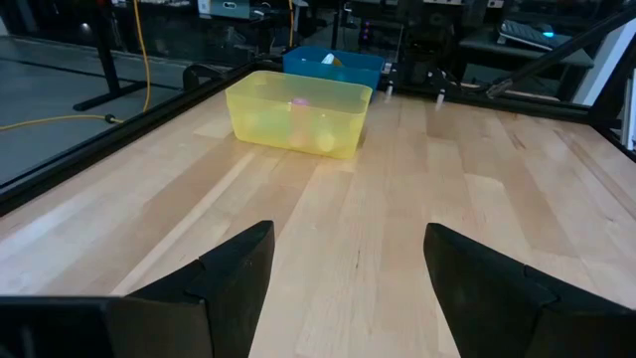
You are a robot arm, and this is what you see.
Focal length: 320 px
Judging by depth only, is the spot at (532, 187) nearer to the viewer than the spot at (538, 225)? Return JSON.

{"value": false}

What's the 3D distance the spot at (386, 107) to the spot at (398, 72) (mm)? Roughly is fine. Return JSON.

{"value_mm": 137}

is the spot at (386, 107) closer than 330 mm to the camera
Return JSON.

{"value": false}

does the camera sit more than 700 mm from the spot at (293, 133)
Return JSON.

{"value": false}

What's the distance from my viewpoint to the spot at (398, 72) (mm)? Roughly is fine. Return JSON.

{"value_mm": 731}

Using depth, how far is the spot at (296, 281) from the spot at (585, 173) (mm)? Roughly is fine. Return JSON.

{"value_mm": 487}

